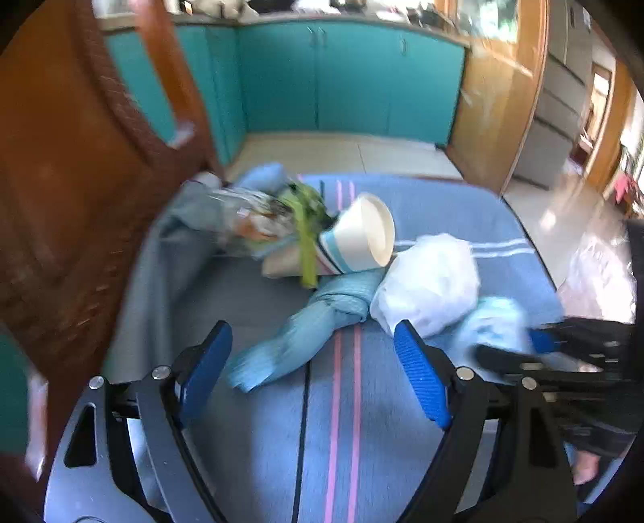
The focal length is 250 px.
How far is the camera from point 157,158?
165mm

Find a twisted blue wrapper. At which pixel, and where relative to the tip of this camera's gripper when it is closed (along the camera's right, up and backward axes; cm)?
[305,338], offset (-0.3, -1.0, -0.6)

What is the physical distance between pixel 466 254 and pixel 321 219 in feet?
0.347

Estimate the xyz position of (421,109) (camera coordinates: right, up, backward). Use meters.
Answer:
(0.652, 0.890, -1.165)

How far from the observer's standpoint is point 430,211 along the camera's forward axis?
0.251 metres

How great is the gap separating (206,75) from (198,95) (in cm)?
77.3

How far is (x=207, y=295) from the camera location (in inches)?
7.65

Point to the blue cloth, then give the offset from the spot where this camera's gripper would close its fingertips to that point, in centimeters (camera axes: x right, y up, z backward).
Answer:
(442,209), offset (15.1, 9.1, -12.1)

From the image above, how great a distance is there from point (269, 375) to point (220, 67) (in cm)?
119.4

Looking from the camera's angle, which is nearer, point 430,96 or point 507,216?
point 507,216

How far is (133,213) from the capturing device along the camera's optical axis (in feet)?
0.456

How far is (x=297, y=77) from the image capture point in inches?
42.74

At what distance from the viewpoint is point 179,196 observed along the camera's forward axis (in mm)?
170

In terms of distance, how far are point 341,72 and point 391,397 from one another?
143.5cm

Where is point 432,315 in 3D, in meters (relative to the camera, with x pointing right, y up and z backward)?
(0.077, -0.036, -0.143)

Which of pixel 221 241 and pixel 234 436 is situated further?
pixel 221 241

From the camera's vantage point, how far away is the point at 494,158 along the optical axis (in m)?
0.864

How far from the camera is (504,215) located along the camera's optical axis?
241 millimetres

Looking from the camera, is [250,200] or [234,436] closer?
[234,436]
